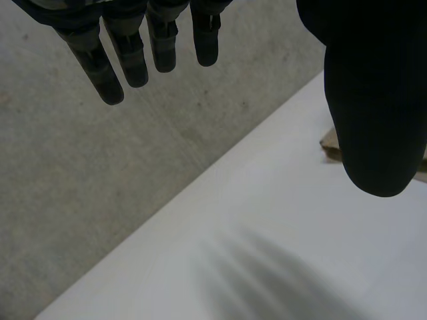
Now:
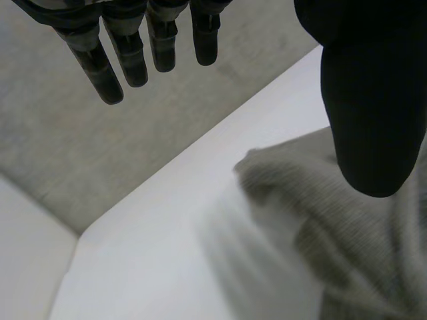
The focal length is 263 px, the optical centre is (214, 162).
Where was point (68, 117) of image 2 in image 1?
[16, 190]
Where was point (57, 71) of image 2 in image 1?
[8, 142]
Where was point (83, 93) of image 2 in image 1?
[35, 164]
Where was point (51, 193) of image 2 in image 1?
out of view
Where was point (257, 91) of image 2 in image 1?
[223, 152]
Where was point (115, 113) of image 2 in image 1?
[71, 182]
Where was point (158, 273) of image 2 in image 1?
out of view
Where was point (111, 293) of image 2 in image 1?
out of view
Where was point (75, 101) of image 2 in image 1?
[26, 172]
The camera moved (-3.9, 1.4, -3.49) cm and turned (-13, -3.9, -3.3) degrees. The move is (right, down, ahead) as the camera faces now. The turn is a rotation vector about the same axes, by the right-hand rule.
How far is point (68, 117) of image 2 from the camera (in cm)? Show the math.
Same point in image 1: (16, 190)
Lens distortion: small
With the camera's turn undone = (16, 190) rotated by (13, 3.9, 3.3) degrees = (42, 120)
Parallax in x = 42 − 68 = -26 px
Pixels from centre = 42 − 214 = -172 px
Depth = (focal length × move right − pixels from centre × move ahead) / parallax = (263 × (-3.9) − (-172) × (-3.49)) / (-26) = (-1025.7 − 600.28) / (-26) = -1625.98 / (-26) = 62.5 cm
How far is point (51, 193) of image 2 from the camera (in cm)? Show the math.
Same point in image 1: out of view, so can't triangulate
Depth ≈ 66.7 cm
